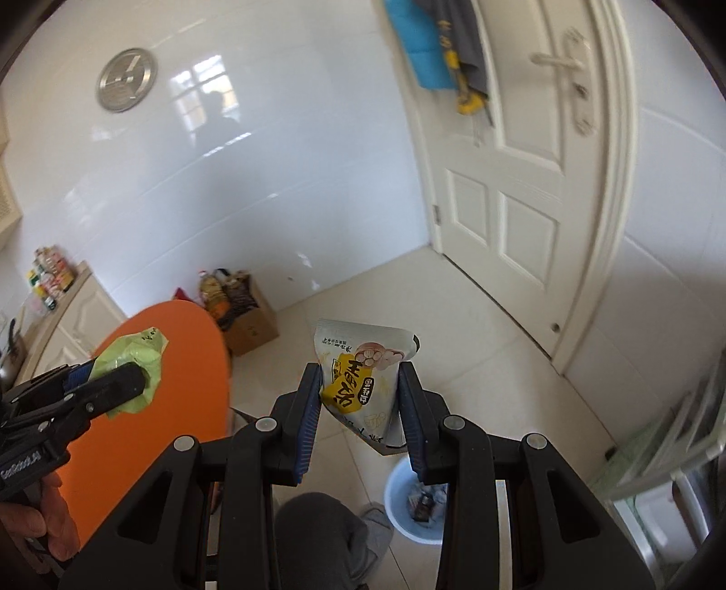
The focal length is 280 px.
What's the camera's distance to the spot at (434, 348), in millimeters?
1114 mm
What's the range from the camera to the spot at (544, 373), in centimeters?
87.3 cm
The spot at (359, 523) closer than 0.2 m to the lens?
no
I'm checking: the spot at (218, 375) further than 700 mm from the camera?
no
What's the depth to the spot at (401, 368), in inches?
4.5 in
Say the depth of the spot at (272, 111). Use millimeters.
948 mm
